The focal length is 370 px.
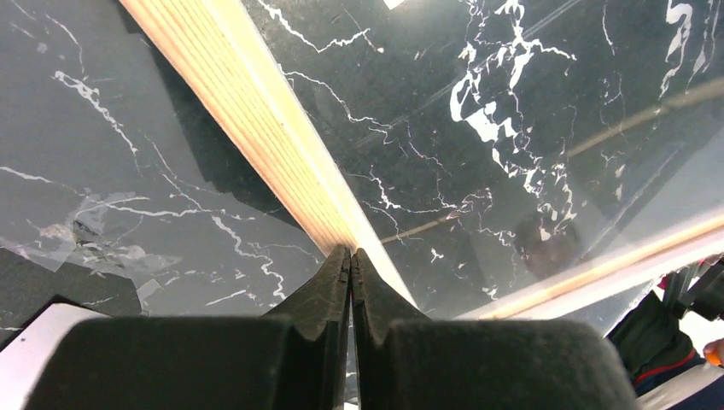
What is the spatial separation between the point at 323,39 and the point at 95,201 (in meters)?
0.088

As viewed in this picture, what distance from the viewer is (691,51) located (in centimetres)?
26.9

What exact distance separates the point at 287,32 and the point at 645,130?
12.51 inches

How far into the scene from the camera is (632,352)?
0.917 meters

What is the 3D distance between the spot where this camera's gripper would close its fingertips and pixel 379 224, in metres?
0.041

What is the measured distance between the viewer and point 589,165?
0.278 metres

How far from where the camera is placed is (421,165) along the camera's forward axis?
0.589 feet

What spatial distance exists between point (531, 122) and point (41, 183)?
0.221m

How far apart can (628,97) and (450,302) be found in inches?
7.56

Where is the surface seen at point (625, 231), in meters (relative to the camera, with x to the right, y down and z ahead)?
(0.305, 0.025, 0.412)

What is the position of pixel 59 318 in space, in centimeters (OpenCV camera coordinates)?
(-10.0, 3.7, 12.3)

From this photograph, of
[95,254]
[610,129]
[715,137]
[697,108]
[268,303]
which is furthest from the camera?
[715,137]

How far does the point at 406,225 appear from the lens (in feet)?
0.649

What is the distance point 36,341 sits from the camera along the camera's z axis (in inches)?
4.85

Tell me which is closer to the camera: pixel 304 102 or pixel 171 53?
pixel 171 53

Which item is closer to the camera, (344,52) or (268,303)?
(344,52)

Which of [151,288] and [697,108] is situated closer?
[151,288]

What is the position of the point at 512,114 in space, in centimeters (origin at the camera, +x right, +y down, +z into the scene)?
(8.4, -5.1, 19.6)

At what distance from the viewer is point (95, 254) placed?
4.72 inches

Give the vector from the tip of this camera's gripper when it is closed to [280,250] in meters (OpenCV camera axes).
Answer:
(-0.030, 0.001, 0.011)

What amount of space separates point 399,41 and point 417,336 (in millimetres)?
130

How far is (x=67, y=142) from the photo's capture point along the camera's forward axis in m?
0.100

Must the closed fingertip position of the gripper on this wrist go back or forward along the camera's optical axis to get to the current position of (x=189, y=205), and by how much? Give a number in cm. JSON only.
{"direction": "back", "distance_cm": 2.1}

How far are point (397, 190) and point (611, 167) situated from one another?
0.230 meters

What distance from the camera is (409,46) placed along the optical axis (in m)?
0.141

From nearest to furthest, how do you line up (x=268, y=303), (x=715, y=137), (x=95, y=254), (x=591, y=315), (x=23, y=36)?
(x=23, y=36) < (x=95, y=254) < (x=268, y=303) < (x=715, y=137) < (x=591, y=315)

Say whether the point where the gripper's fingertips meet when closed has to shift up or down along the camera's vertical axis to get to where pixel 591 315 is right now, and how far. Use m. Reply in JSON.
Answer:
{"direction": "down", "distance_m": 0.152}
